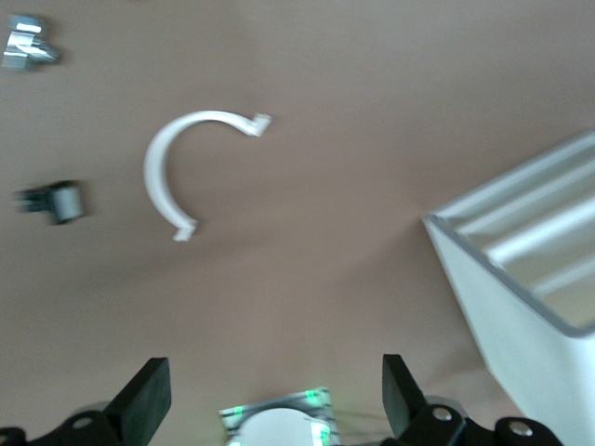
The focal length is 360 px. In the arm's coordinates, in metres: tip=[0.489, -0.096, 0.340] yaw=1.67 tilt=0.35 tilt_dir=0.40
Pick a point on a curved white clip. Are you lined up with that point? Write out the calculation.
Curved white clip: pixel (155, 181)
Going straight down, the gripper lands at: (263, 169)
Offset right in the picture ≈ -0.137 m
Offset up in the picture ≈ -0.005 m
Picture right, in the arm's axes = (cos(yaw), sin(yaw)) = (cos(1.67), sin(1.67)) = (-0.099, 0.995)
Picture up, in the arm's axes = (-sin(yaw), cos(yaw)) = (-0.995, -0.099)
Move = offset right × picture right + offset up × picture up = -0.137 × (-0.099, 0.995) + (-0.005) × (-0.995, -0.099) = (0.019, -0.136) m
Target = tip + move = (0.489, -0.096) + (0.019, -0.136) = (0.508, -0.232) m
Length of the move = √(0.019² + (-0.136)²) = 0.137 m
Lined up (within 0.02 m)? 0.137 ≥ 0.02, so no
